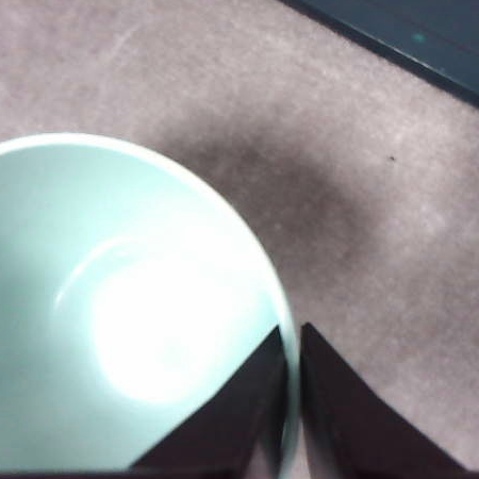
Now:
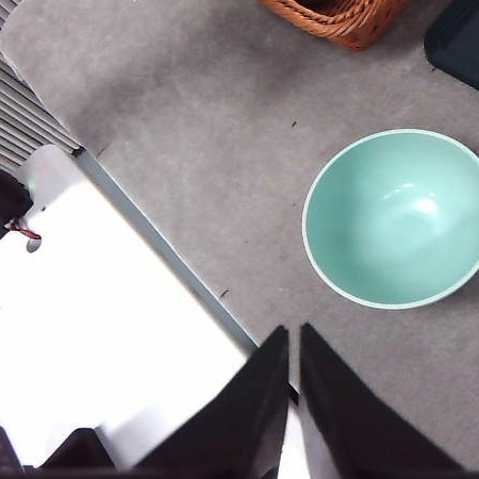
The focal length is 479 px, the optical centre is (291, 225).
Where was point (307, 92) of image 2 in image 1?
out of view
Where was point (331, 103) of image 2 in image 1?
out of view
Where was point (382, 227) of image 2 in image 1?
[104, 316]
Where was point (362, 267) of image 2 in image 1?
[70, 419]
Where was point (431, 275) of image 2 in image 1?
hidden
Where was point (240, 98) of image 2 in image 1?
out of view
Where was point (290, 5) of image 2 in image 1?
out of view
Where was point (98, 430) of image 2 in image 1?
out of view
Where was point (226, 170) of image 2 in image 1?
out of view
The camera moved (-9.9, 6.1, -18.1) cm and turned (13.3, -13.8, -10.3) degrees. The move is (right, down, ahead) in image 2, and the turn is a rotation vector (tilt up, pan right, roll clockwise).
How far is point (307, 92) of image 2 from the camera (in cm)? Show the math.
Same point in image 1: out of view, so can't triangulate
Depth by eye: about 42.2 cm
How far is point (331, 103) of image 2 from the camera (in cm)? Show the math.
Same point in image 1: out of view, so can't triangulate
Depth by eye: about 40.9 cm
